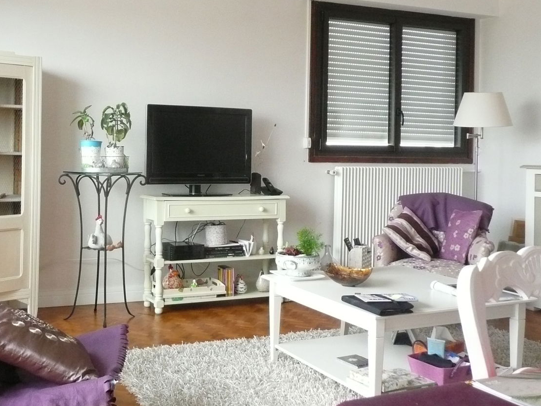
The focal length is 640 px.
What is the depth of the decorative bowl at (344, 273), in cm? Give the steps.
Endpoints: (322, 270), (370, 276)
Real span ≈ 23.1 cm
Span in pixels = √((370 - 322)² + (276 - 270)²) = 48 px
Depth = focal length · real span / span in pixels = 640 · 23.1 / 48 = 308.0 cm
